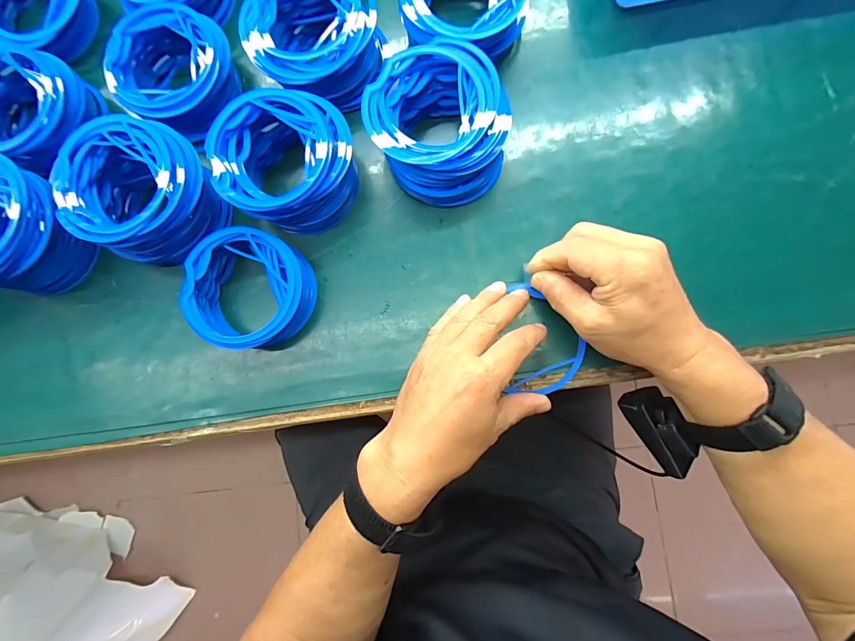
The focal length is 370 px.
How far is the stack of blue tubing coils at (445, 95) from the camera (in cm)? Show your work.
Edges: (438, 40), (438, 206)
True size ≈ 13.9 cm
Size in the image = 206 − 40 = 166 px
Distance from the camera = focal length × true size ÷ size in the image = 370 × 13.9 ÷ 166 = 31.0 cm
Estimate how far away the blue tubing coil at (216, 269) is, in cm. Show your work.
Edges: (179, 293), (317, 292)
True size ≈ 11.7 cm
Size in the image = √((317 − 179)² + (293 − 292)²) = 138 px
Distance from the camera = focal length × true size ÷ size in the image = 370 × 11.7 ÷ 138 = 31.4 cm
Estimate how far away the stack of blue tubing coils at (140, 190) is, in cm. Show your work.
Edges: (55, 204), (229, 205)
True size ≈ 14.7 cm
Size in the image = √((229 − 55)² + (205 − 204)²) = 174 px
Distance from the camera = focal length × true size ÷ size in the image = 370 × 14.7 ÷ 174 = 31.3 cm
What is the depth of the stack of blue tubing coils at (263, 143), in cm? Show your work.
Edges: (206, 158), (353, 159)
True size ≈ 12.5 cm
Size in the image = √((353 − 206)² + (159 − 158)²) = 147 px
Distance from the camera = focal length × true size ÷ size in the image = 370 × 12.5 ÷ 147 = 31.5 cm
